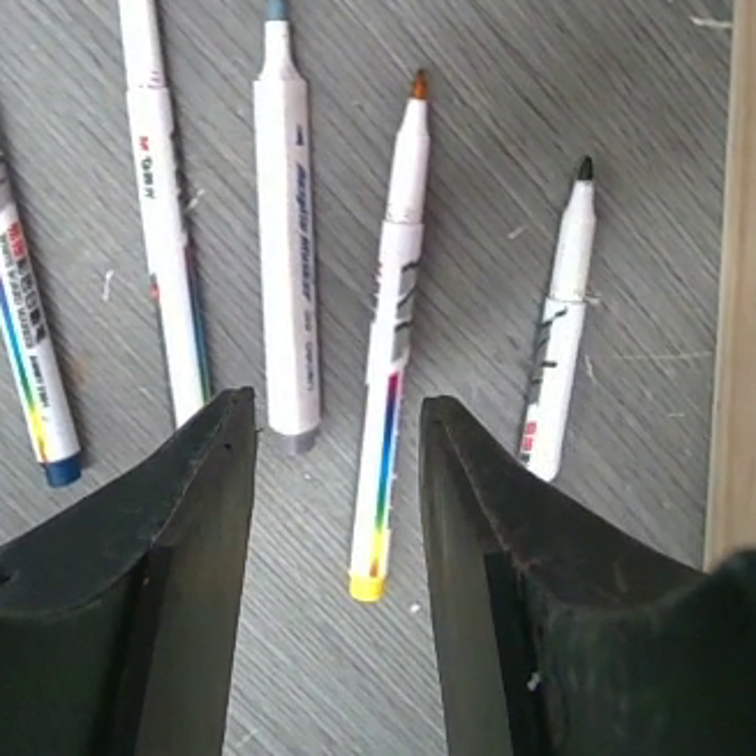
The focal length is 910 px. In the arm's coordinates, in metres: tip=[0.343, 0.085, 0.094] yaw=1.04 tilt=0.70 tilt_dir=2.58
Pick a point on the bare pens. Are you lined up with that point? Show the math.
Bare pens: at (287, 248)
Where the gripper would land if it went straight down: (332, 319)
Offset right in the image ≈ -0.010 m
Offset up in the image ≈ 0.019 m
Image right, in the arm's axes = (cos(yaw), sin(yaw)) = (cos(1.04), sin(1.04)) = (0.506, 0.862)
Image up, in the arm's axes = (-sin(yaw), cos(yaw)) = (-0.862, 0.506)
Move = offset right × image right + offset up × image up = -0.010 × (0.506, 0.862) + 0.019 × (-0.862, 0.506) = (-0.021, 0.001) m
New position = tip + move = (0.343, 0.085) + (-0.021, 0.001) = (0.322, 0.086) m
Distance to move = √((-0.021)² + 0.001²) = 0.021 m
Lined up (within 0.02 m)? 0.021 ≥ 0.02, so no
